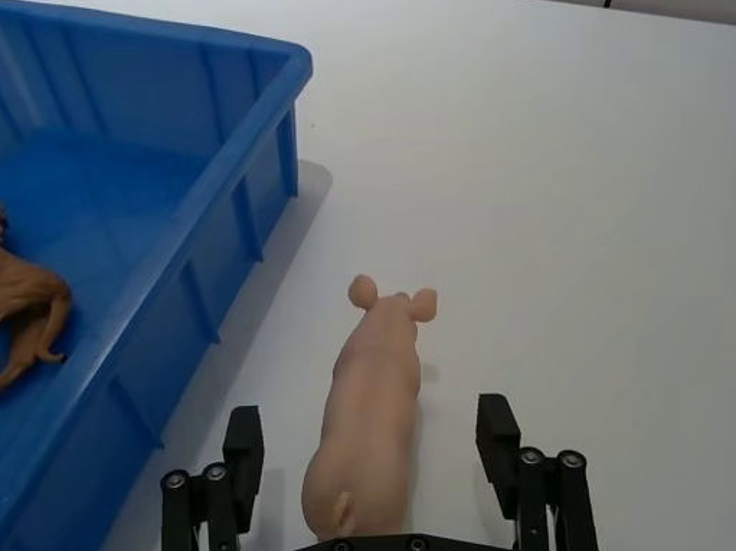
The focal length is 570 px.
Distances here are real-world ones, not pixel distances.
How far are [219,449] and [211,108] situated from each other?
0.167 metres

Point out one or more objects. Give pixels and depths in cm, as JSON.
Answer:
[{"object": "blue box", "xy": [156, 33], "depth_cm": 25.9}, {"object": "pale pink pig doll", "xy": [369, 410], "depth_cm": 16.2}]

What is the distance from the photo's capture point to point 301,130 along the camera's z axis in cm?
33.3

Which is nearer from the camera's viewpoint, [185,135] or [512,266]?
[512,266]

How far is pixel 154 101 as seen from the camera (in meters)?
0.284

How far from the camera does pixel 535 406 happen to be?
220 millimetres

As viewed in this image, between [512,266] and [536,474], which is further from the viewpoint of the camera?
[512,266]

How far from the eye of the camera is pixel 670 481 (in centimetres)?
20.2

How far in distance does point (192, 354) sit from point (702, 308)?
21.8 cm

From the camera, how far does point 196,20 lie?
1.355 ft

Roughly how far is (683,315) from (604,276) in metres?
0.036

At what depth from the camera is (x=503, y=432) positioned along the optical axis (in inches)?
6.25

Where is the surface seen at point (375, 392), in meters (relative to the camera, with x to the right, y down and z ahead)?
(0.002, 0.034, 0.166)

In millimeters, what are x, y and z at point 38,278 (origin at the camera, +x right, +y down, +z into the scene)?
(-132, 1, 223)

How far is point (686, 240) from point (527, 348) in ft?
0.357

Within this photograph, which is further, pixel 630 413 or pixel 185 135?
pixel 185 135

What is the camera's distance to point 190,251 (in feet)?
0.594

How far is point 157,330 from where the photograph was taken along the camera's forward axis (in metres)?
0.180
